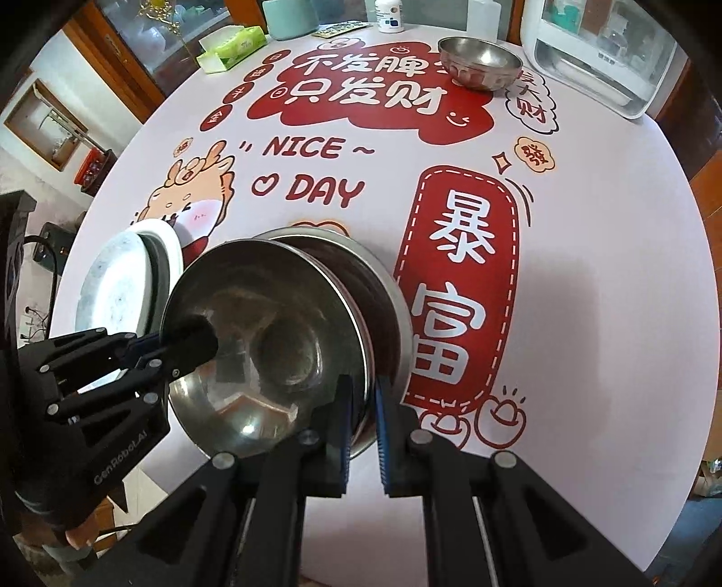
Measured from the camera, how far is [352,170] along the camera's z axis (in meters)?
0.235

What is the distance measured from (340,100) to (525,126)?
0.745 ft

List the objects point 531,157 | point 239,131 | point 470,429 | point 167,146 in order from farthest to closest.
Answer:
point 167,146 → point 239,131 → point 531,157 → point 470,429

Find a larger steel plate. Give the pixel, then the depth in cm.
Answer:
[384, 289], 15.3 cm

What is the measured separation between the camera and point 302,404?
15.0 centimetres

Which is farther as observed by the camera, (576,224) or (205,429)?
(576,224)

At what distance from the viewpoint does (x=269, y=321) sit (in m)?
0.154

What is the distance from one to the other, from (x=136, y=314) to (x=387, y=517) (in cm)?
30.0

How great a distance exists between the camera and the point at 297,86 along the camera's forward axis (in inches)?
11.41

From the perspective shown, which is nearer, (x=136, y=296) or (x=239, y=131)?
(x=136, y=296)

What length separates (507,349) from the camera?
182 mm

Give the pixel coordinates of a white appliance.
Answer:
(600, 49)

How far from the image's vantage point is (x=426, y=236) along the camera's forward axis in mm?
210

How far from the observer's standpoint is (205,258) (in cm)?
12.7

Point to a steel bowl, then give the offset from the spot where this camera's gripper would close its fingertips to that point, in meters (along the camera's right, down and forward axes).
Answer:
(270, 342), offset (-0.055, -0.018, 0.026)

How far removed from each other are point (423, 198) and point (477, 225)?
51 millimetres

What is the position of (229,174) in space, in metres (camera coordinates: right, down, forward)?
(-0.150, -0.154, 0.258)

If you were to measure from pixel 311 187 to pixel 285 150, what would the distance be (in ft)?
0.234

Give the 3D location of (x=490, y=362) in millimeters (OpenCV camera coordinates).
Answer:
(93, 37, 182)

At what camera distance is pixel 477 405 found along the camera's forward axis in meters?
0.176

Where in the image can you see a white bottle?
(390, 16)
